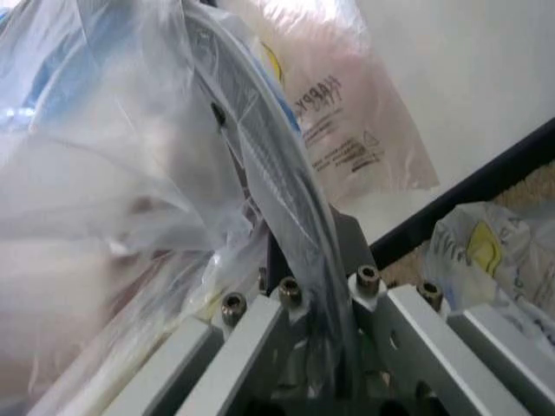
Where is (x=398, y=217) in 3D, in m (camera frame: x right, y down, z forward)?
(0.215, 0.010, 0.490)

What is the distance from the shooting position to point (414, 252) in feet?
1.653

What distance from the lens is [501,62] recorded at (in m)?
0.354

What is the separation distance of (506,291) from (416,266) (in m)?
0.180

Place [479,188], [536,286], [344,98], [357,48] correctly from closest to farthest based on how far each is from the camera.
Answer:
[357,48] → [344,98] → [536,286] → [479,188]

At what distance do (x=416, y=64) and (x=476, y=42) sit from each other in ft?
0.227

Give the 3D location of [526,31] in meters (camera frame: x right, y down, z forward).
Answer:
(0.302, -0.161, 0.335)

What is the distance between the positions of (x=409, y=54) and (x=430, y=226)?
227 millimetres

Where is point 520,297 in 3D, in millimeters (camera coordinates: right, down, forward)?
(266, 71, 302)

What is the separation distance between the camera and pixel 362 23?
24.3 centimetres

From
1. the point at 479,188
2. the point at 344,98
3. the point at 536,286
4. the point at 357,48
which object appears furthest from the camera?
the point at 479,188

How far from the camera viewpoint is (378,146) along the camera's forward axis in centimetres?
30.7

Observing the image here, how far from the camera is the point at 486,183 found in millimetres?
431

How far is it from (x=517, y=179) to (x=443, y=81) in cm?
17.9

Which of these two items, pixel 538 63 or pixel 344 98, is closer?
pixel 344 98

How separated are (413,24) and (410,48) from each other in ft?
0.072

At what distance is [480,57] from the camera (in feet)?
1.158

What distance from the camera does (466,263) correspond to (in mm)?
359

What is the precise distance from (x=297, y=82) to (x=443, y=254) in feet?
0.898

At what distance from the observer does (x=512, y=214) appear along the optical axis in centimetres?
37.4

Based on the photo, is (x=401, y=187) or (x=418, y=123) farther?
(x=418, y=123)

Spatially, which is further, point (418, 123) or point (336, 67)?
point (418, 123)
